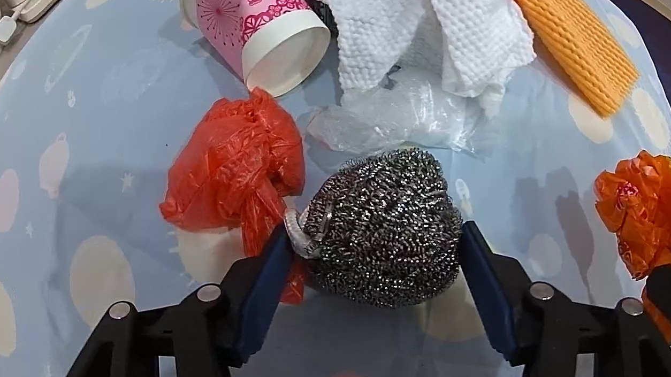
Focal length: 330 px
Question: Between the steel wool scourer and the tipped pink paper cup, which would min() with key set to pixel x return, the tipped pink paper cup or the steel wool scourer?
Options: the tipped pink paper cup | the steel wool scourer
Answer: the tipped pink paper cup

Question: If a tool sweeps the tipped pink paper cup rightward in the camera image, does the tipped pink paper cup get closer to the steel wool scourer?
Options: yes | no
Answer: yes

